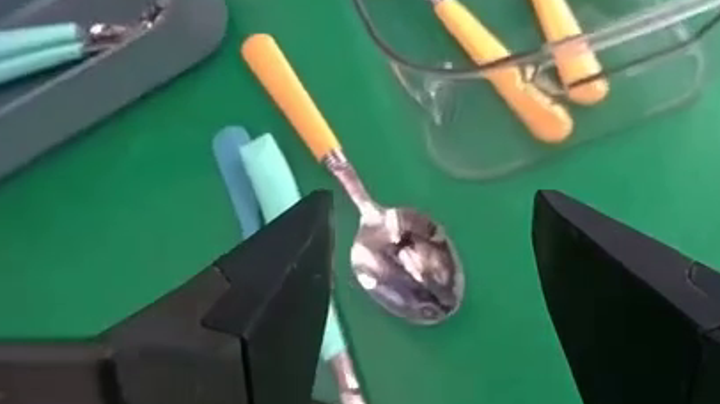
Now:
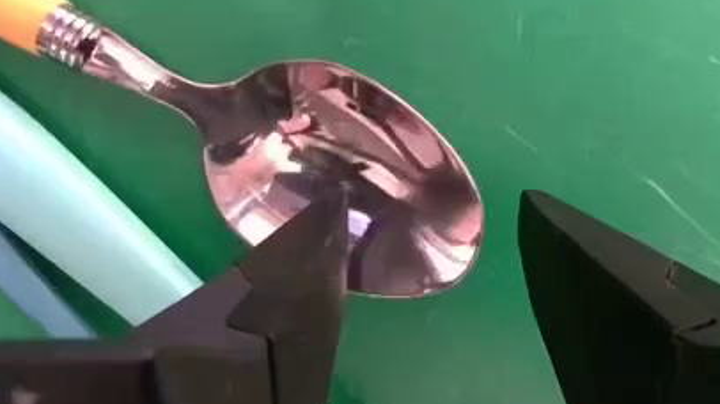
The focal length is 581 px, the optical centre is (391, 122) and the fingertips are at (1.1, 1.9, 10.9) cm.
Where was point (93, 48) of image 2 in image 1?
[341, 170]
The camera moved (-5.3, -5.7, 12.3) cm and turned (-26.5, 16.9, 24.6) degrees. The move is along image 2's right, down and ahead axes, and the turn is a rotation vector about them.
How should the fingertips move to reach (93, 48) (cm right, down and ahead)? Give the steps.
Match in image 1: (341, 170)
Lens distortion: small
Without the rotation = (341, 170) rotated by (26.5, -16.9, -24.6) degrees = (117, -49)
Parallax in y = -49 - 48 = -97 px
Pixels from centre = -49 - 122 = -171 px
Depth = (focal length * move down - pixels from centre * move ahead) / parallax = (581 * (-5.7) - (-171) * 12.3) / (-97) = (-3311.7 - (-2103.3)) / (-97) = -1208.4 / (-97) = 12.5 cm
Right of the camera = (x - centre x) * depth / focal length = (93 - 391) * 12.5 / 581 = -6.4 cm
Down from the camera = (y - centre y) * depth / focal length = (48 - 122) * 12.5 / 581 = -1.6 cm
From the fingertips = (right, down, depth) - fingertips = (-6.4, -1.6, 12.5) - (1.1, 1.9, 10.9) = (-7.5, -3.5, 1.6) cm
Between the fingers? no
